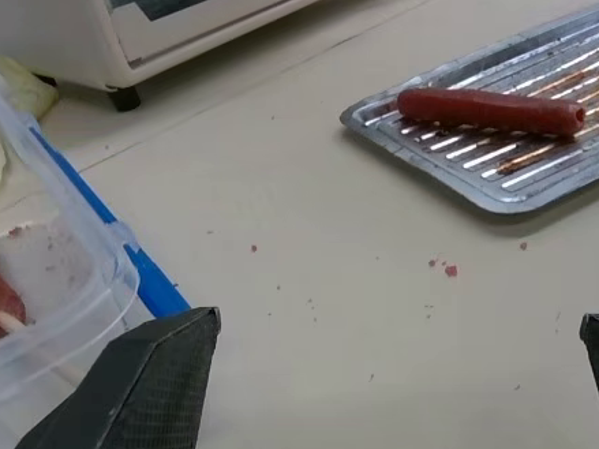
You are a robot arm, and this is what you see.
Measured across, the small glossy reddish-brown sausage at column 480, row 109 comes to 1.6 cm.
Tip to tip, the small glossy reddish-brown sausage at column 480, row 109 measures about 9.7 cm.
The small glossy reddish-brown sausage at column 480, row 109 lies at roughly 26.7 cm from the camera.
